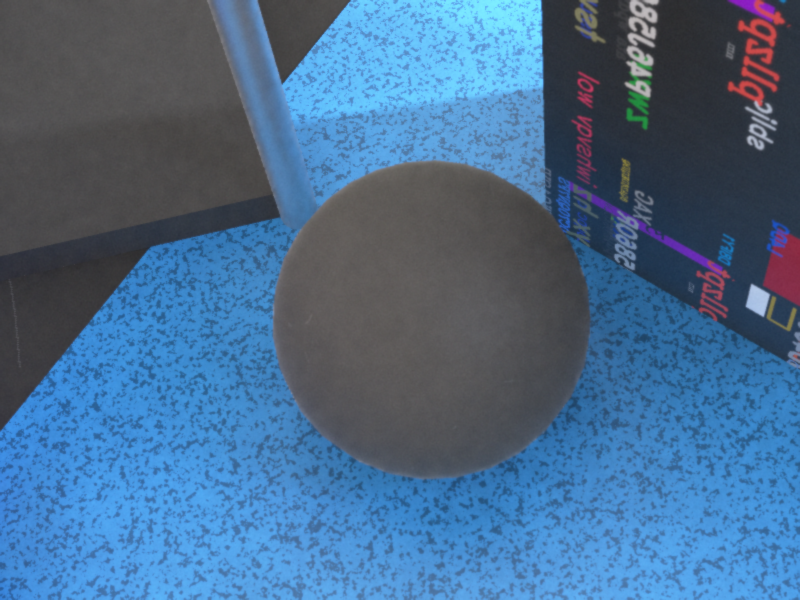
How far is pixel (431, 328) from where the picture was taken? Roughly is fine.
Roughly 27 cm.
How far into the scene is pixel (568, 53), counting from the camera? Roughly is fine.
Roughly 28 cm.
Report the point-to-point distance between pixel (532, 66) and the ball at pixel (431, 319). Roughly is fine.
Roughly 12 cm.
Distance from pixel (568, 53) to pixel (483, 411)? Roughly is fine.
Roughly 7 cm.
am i right that pixel (532, 66) is further from camera than the ball at pixel (431, 319)
Yep.
